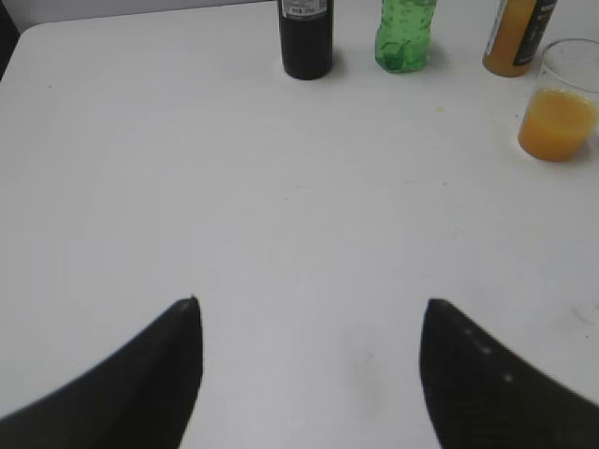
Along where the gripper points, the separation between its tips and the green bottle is 0.426 m.
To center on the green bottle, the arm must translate right.
